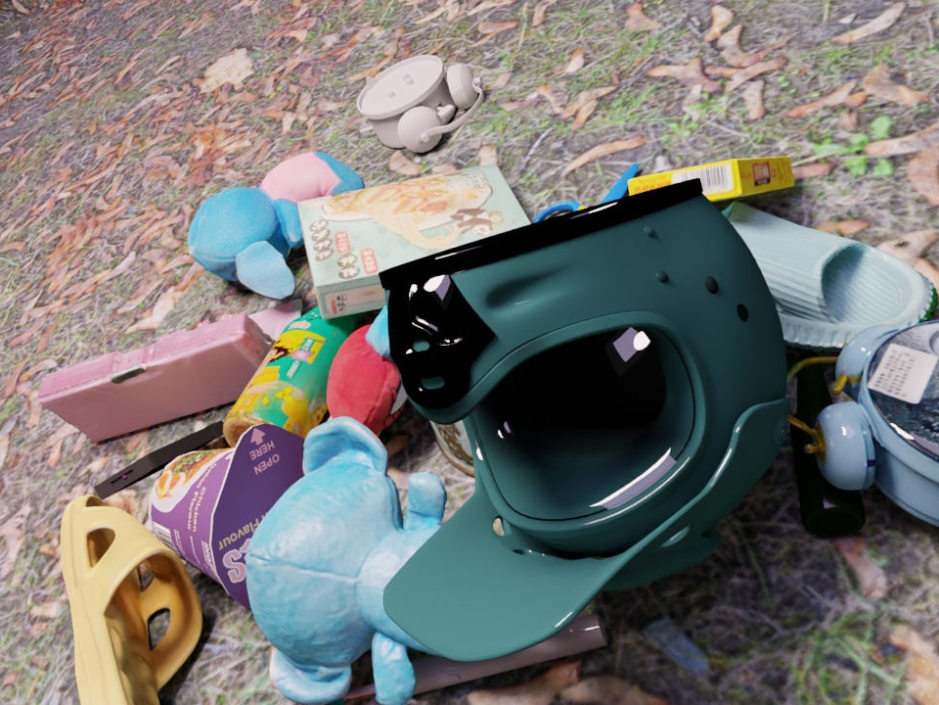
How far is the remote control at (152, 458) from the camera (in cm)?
74.5
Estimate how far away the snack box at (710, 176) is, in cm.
65.6
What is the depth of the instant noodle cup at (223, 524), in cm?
66.2
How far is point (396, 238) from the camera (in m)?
0.78
